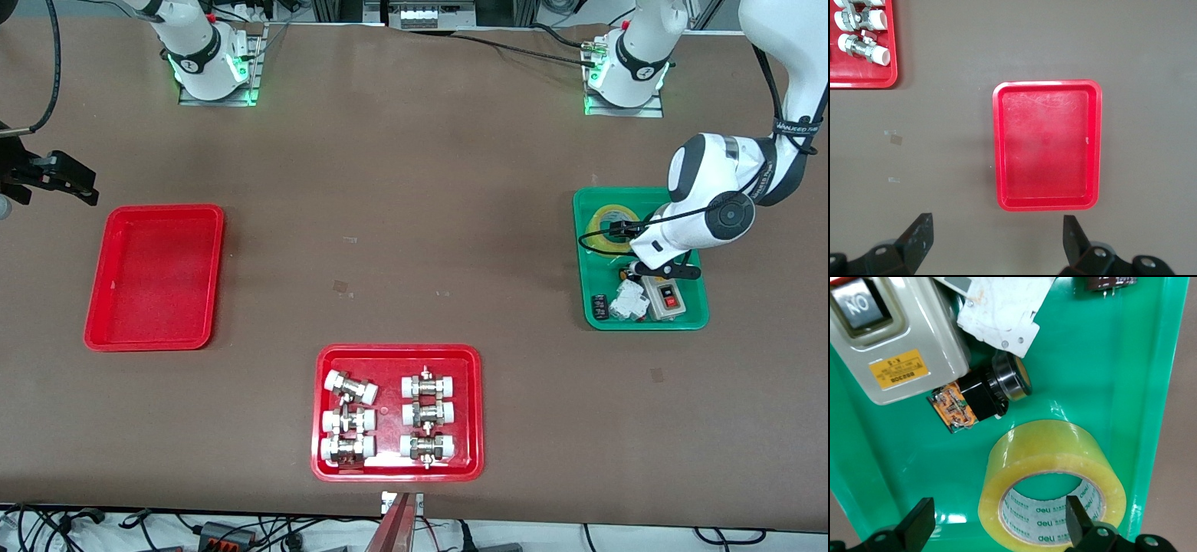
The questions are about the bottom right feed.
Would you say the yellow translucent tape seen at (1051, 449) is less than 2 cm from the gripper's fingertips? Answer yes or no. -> no
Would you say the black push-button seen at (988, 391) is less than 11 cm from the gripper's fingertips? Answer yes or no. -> yes
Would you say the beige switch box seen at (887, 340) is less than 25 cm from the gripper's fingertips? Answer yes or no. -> yes
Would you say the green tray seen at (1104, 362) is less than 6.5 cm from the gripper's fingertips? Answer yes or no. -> no
